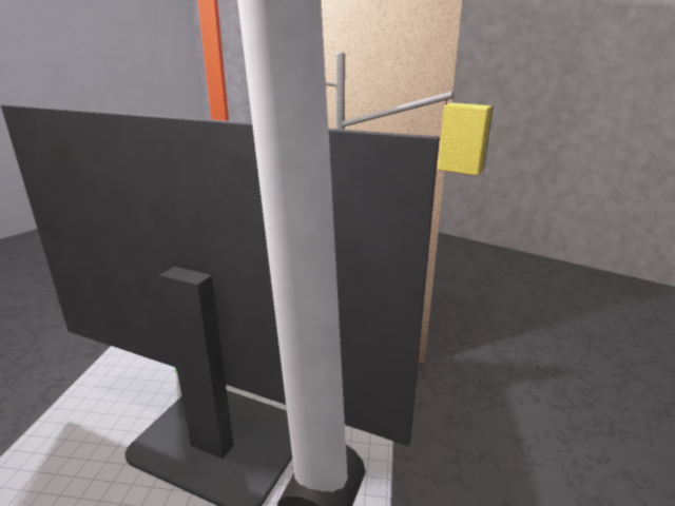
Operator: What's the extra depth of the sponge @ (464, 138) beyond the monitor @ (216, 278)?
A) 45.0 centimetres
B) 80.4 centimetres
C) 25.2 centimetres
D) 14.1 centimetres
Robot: D
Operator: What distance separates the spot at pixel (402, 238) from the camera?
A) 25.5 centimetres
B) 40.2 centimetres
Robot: B
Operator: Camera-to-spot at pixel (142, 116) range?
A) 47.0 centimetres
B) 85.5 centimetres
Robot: A
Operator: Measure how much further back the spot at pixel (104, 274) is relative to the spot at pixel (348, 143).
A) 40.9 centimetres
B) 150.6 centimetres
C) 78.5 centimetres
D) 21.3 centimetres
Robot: D
